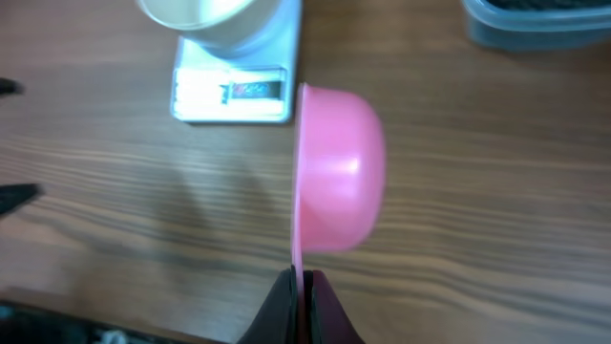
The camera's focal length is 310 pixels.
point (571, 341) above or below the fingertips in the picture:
Below.
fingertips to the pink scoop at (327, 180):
1 centimetre to the right, then 3 centimetres up, then 2 centimetres forward.
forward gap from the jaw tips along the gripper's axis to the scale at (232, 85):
31 centimetres.
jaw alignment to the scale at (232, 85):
9 centimetres to the left, then 1 centimetre up.
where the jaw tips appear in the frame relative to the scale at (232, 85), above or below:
Below.
